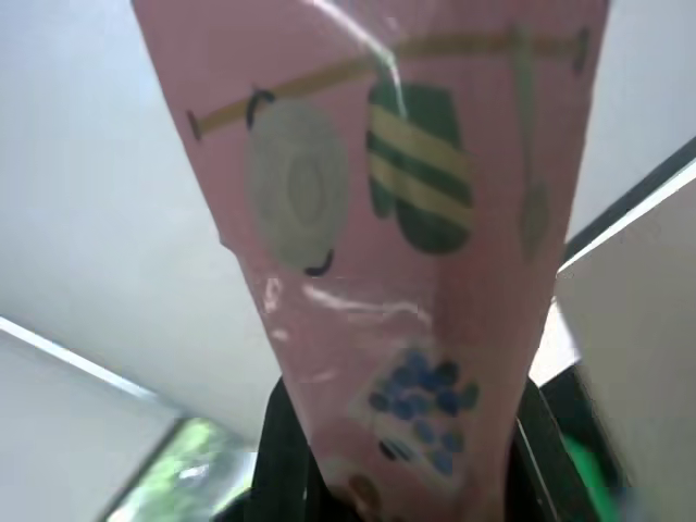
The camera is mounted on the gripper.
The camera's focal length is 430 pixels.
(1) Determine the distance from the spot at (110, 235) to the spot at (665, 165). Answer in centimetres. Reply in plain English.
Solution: The Euclidean distance from the spot at (110, 235) to the spot at (665, 165) measures 92.7 centimetres.
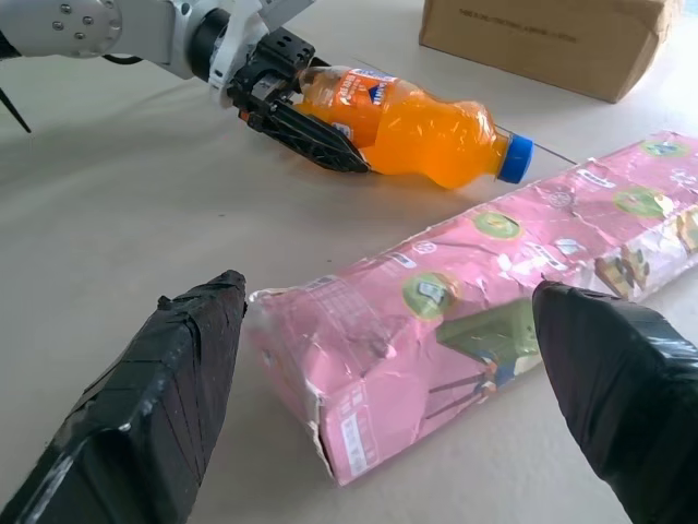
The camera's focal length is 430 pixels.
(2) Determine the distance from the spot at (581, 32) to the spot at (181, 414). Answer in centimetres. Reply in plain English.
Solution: The Euclidean distance from the spot at (581, 32) to the spot at (181, 414) measures 43.4 centimetres.
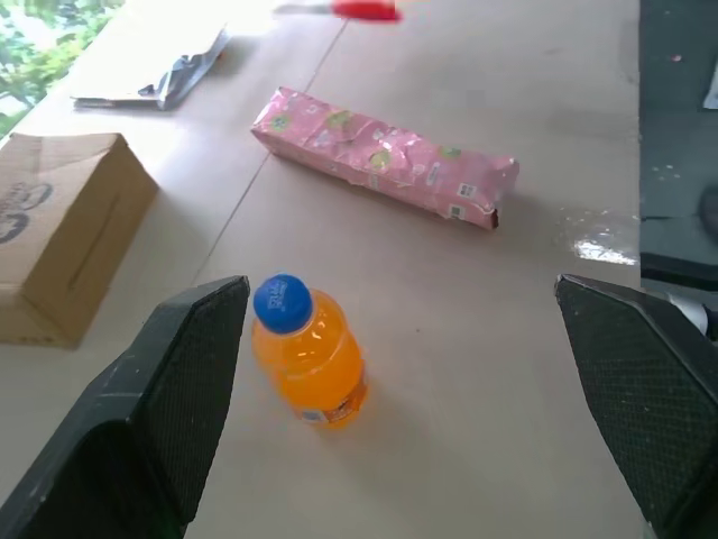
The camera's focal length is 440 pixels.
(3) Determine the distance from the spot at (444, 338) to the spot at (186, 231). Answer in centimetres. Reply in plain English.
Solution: The Euclidean distance from the spot at (444, 338) to the spot at (186, 231) measures 28.2 centimetres.
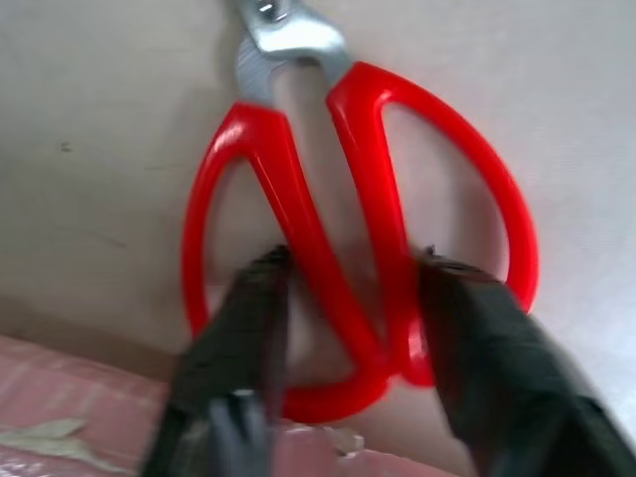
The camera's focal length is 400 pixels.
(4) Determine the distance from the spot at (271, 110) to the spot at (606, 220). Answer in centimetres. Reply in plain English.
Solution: The Euclidean distance from the spot at (271, 110) to the spot at (606, 220) measures 8.5 centimetres.
